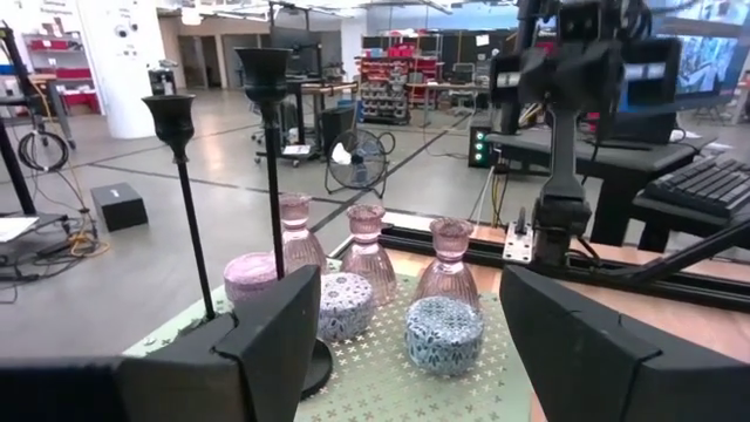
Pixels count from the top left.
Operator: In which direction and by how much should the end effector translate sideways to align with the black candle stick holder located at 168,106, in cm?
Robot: Probably 14.6 centimeters left.
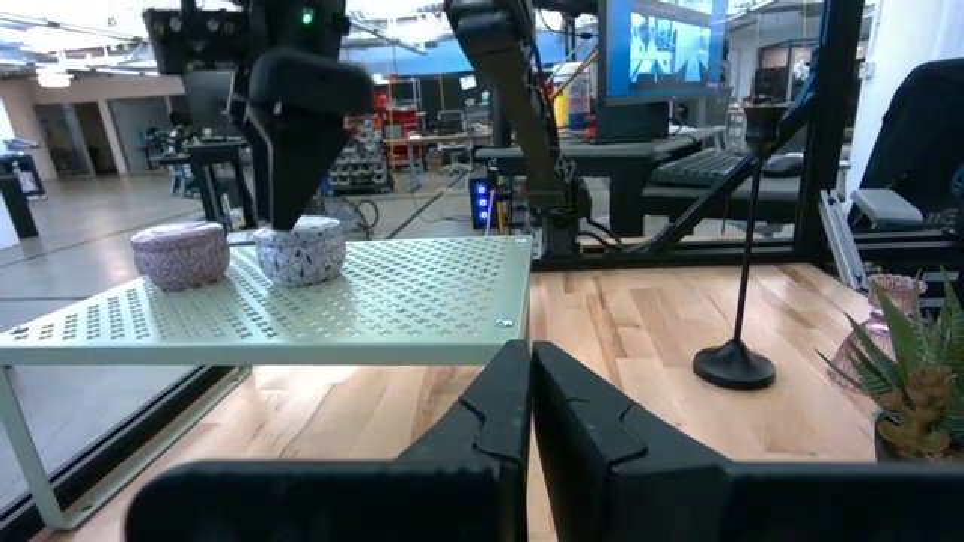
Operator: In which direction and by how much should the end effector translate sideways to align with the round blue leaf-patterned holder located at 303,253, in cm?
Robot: Probably 15.0 centimeters left.
